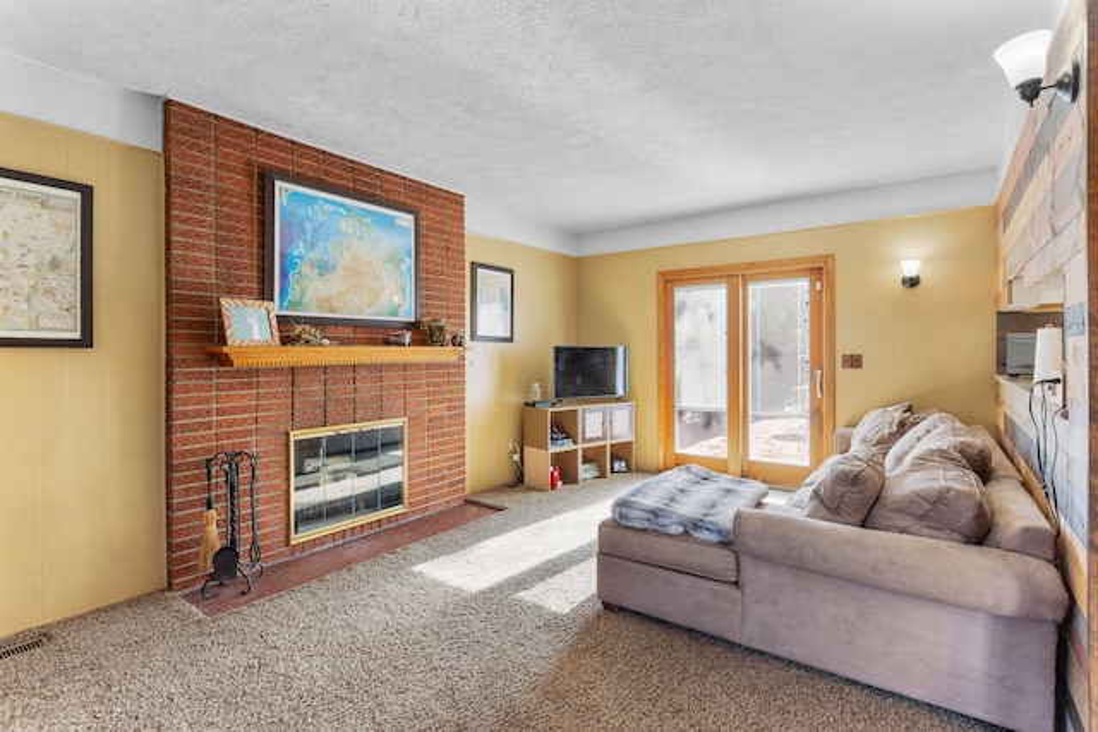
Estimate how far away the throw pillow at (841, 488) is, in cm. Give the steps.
Endpoints: (794, 493), (880, 493)
Physical size ≈ 32.9 cm
Size in pixels = 880 − 794 = 86 px
Focal length ≈ 560 px
Distance from the camera = focal length × physical size / size in pixels = 560 × 32.9 / 86 = 214.2 cm
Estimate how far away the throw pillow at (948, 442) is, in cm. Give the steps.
Endpoints: (910, 450), (991, 475)
Physical size ≈ 37.0 cm
Size in pixels = √((991 − 910)² + (475 − 450)²) = 85 px
Distance from the camera = focal length × physical size / size in pixels = 560 × 37.0 / 85 = 243.8 cm
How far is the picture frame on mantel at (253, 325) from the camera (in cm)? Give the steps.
Endpoints: (222, 321), (277, 321)
Physical size ≈ 29.5 cm
Size in pixels = 277 − 222 = 55 px
Distance from the camera = focal length × physical size / size in pixels = 560 × 29.5 / 55 = 300.4 cm
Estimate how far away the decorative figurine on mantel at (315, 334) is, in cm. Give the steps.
Endpoints: (288, 340), (337, 341)
Physical size ≈ 28.6 cm
Size in pixels = √((337 − 288)² + (341 − 340)²) = 49 px
Distance from the camera = focal length × physical size / size in pixels = 560 × 28.6 / 49 = 326.9 cm
